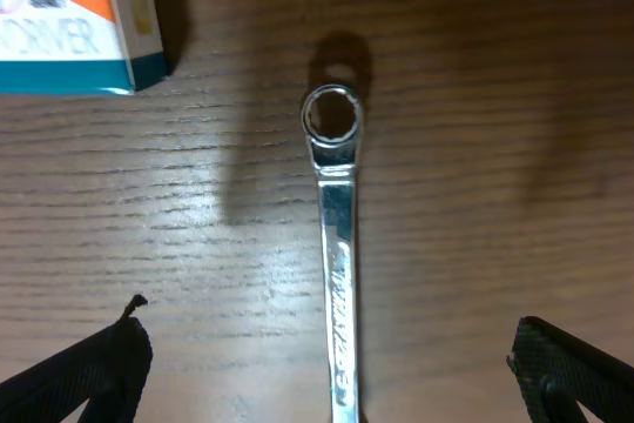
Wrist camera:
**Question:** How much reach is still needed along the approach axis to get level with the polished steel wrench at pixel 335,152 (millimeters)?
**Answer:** approximately 20 millimeters

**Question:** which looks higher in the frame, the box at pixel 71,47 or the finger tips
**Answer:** the box at pixel 71,47

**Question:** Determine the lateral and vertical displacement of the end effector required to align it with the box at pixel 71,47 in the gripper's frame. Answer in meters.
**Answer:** left by 0.053 meters and up by 0.069 meters

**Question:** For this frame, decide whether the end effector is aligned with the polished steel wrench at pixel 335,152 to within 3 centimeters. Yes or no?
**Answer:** no

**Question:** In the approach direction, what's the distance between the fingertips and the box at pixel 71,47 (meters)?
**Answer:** approximately 0.013 meters

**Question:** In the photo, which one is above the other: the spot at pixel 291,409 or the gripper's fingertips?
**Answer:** the gripper's fingertips

